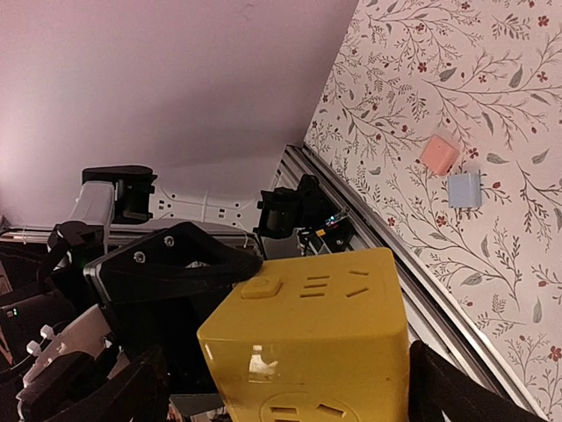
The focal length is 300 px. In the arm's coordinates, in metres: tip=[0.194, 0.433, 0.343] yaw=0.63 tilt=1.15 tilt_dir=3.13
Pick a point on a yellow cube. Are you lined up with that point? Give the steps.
Yellow cube: pixel (305, 343)
Spot straight below the gripper: (285, 364)
Error right in the picture ≈ 0.025 m
Error up in the picture ≈ 0.016 m
Picture right, in the arm's axes = (cos(yaw), sin(yaw)) = (cos(0.63), sin(0.63)) = (0.808, 0.589)
Picture up, in the arm's axes = (-sin(yaw), cos(yaw)) = (-0.589, 0.808)
Move = error right × picture right + error up × picture up = 0.025 × (0.808, 0.589) + 0.016 × (-0.589, 0.808) = (0.011, 0.028) m
Target = tip + move = (0.194, 0.433) + (0.011, 0.028) = (0.205, 0.461) m
Distance to move = √(0.011² + 0.028²) = 0.030 m
Lined up (within 0.02 m)? 0.030 ≥ 0.02, so no
